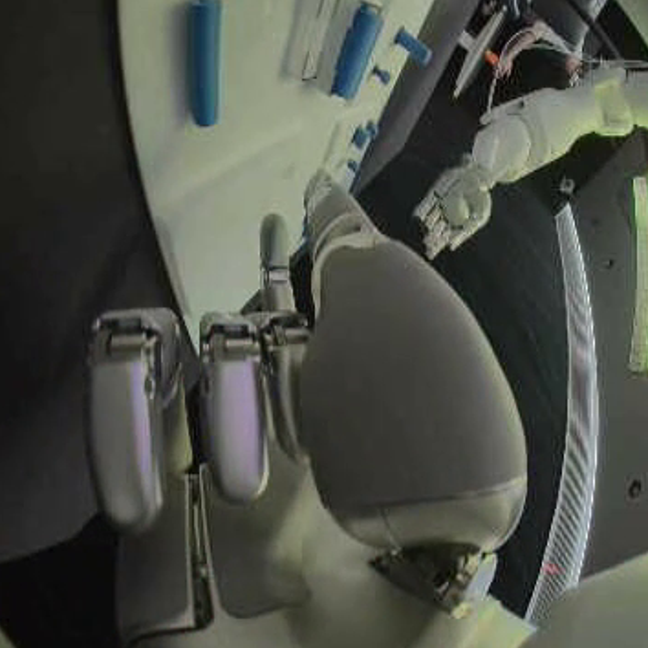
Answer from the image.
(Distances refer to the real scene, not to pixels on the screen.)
The direct distance between pixel x=487, y=178 and pixel x=304, y=178 works out to 12.5 inches.
The z-distance from the camera to pixel x=235, y=215 is 7.7 inches.
Looking at pixel x=487, y=178 and pixel x=348, y=26, what sits nearer the lens is pixel x=348, y=26.
